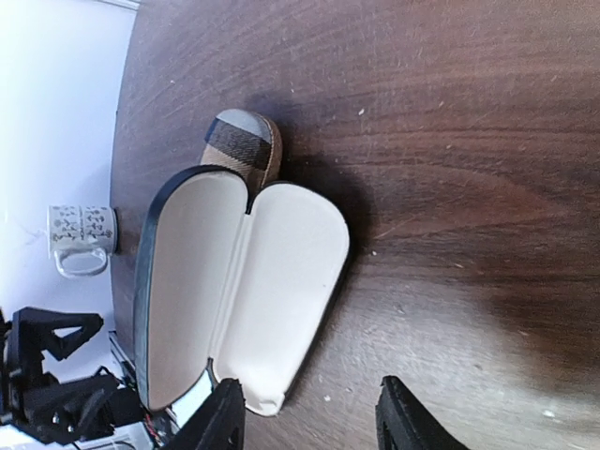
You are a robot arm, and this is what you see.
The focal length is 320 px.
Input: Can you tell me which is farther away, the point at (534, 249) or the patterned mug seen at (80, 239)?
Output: The patterned mug seen at (80, 239) is the more distant one.
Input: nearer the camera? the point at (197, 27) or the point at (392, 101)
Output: Closer: the point at (392, 101)
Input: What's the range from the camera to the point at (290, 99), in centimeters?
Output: Estimated at 18.9 cm.
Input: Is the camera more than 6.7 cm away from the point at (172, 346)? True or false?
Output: True.
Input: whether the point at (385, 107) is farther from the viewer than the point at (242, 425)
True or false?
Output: True.
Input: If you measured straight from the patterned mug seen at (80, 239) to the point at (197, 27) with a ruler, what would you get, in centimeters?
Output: 35.5 cm or so.
